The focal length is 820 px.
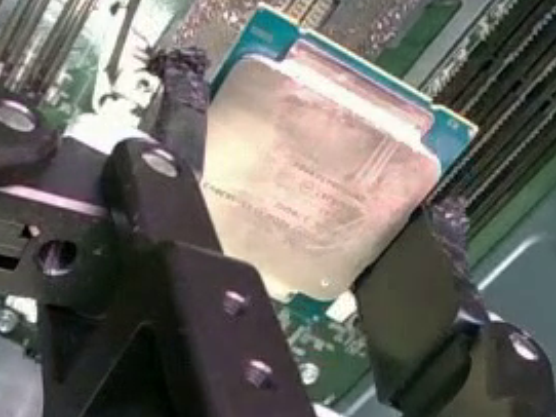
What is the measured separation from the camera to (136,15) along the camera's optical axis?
0.668ft

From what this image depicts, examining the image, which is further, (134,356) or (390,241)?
(390,241)

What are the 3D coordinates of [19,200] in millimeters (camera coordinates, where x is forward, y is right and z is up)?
(97, -31, 1)

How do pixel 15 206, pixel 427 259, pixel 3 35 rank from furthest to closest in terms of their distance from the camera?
pixel 3 35 → pixel 427 259 → pixel 15 206

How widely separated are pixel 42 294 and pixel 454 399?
0.060 meters

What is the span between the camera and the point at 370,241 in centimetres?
15.5

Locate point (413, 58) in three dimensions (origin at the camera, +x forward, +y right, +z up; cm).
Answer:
(21.3, 3.5, 3.8)

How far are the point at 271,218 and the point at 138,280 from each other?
2.43 inches

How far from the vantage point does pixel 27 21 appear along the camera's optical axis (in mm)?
203

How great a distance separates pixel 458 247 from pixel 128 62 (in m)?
0.104

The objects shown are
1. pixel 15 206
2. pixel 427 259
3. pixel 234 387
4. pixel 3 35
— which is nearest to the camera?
pixel 234 387

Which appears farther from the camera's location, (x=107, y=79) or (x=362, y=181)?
(x=107, y=79)

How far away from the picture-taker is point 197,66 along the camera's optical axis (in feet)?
0.475

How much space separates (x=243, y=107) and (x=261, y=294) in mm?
55

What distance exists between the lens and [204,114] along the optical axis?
0.438 ft

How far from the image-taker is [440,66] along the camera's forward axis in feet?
0.706

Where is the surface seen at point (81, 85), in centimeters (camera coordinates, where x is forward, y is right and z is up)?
(21.6, -5.2, 3.3)

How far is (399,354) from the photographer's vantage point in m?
0.138

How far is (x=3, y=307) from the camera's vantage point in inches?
10.11

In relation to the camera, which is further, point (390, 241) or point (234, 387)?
point (390, 241)

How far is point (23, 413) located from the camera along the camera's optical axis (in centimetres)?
30.4

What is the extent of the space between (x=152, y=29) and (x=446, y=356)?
0.117 m

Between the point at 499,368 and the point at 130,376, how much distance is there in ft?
0.180
